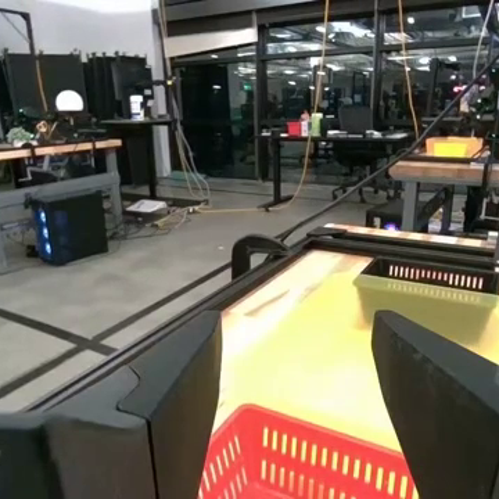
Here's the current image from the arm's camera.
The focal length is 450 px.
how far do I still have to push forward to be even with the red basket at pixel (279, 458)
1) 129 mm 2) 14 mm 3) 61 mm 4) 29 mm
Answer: 1) 129 mm
